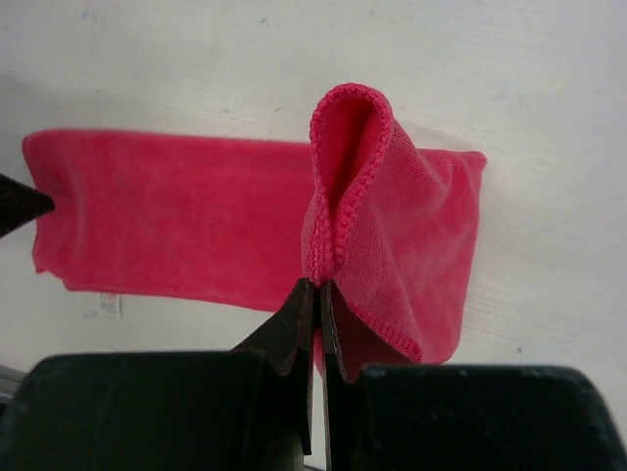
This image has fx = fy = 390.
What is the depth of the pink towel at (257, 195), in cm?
34.1
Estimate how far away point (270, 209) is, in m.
0.322
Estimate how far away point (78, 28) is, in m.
0.328
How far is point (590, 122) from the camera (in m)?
0.290
